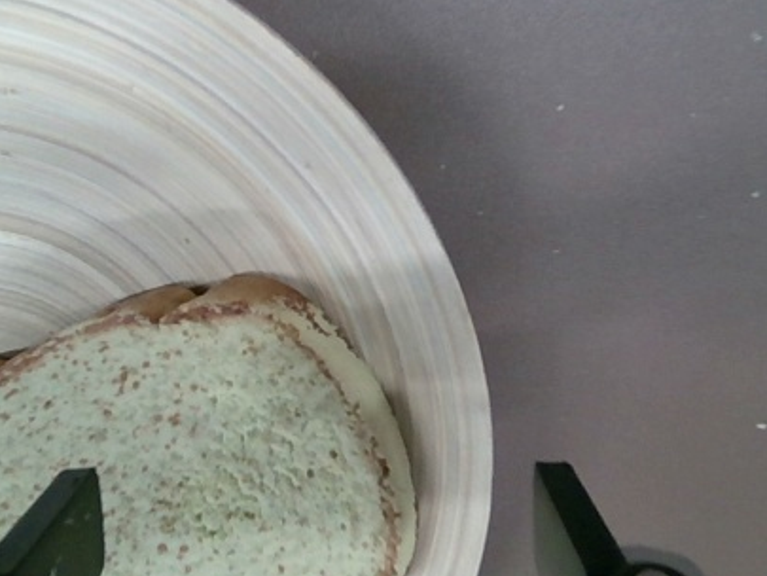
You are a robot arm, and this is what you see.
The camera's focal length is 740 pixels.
sideways offset the bread vs gripper
(Unit: centimeters)
left by 2.2
In the gripper's own frame, what's the up/down move from the current aim to the plate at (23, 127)? (Unit: centimeters)
up by 7.8
What is the forward (approach-axis) distance from the jaw tips to the plate? (Unit: centimeters)
3.7
